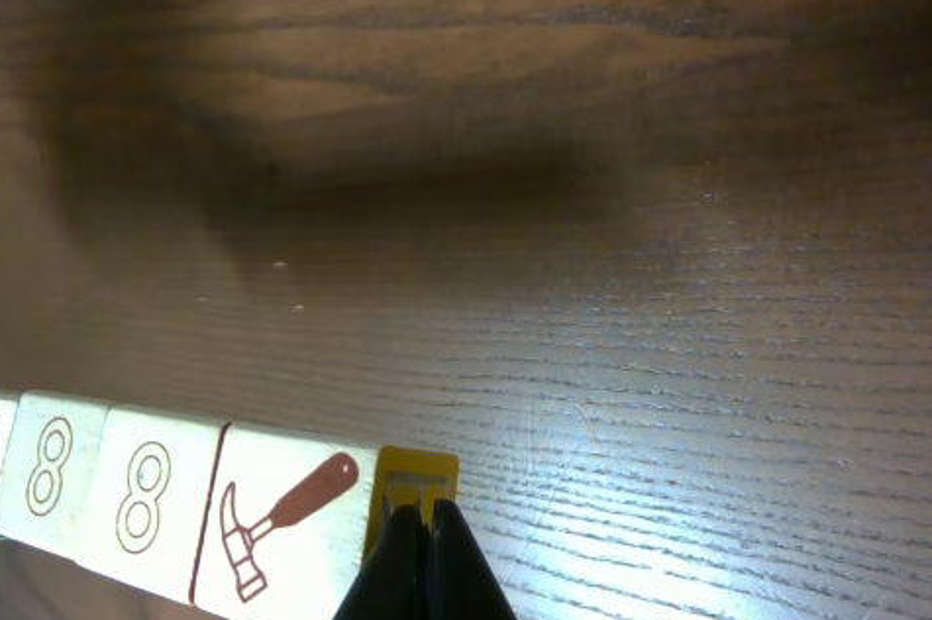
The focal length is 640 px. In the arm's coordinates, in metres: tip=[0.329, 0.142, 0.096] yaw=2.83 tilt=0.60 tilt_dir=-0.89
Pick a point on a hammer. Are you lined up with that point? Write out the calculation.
Hammer: at (332, 475)
Spot straight below the gripper: (587, 407)
Error right in the image ≈ -0.015 m
Error up in the image ≈ 0.009 m, ignoring height (the point only appears below the landing spot because of the viewpoint)
Image right, in the arm's axes = (cos(yaw), sin(yaw)) = (cos(2.83), sin(2.83)) = (-0.952, 0.307)
Image up, in the arm's axes = (-sin(yaw), cos(yaw)) = (-0.307, -0.952)
Move = error right × image right + error up × image up = -0.015 × (-0.952, 0.307) + 0.009 × (-0.307, -0.952) = (0.012, -0.013) m
Target = tip + move = (0.329, 0.142) + (0.012, -0.013) = (0.341, 0.129) m
Distance to move = √(0.012² + (-0.013)²) = 0.018 m
Lined up (within 0.02 m)? 0.018 < 0.02, so yes
